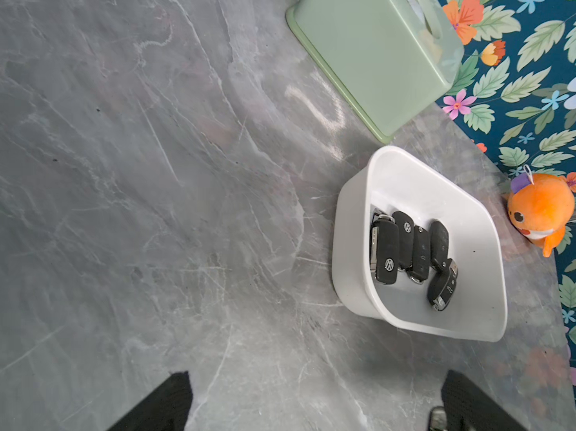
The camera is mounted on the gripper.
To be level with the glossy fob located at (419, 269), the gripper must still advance 205 millimeters.
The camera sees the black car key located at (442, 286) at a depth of 335 millimeters.
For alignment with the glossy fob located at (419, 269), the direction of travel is right.
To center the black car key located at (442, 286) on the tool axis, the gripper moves 154 millimeters right and 117 millimeters down.
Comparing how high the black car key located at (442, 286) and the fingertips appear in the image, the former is higher.
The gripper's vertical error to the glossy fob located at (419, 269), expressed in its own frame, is 90 millimeters down.
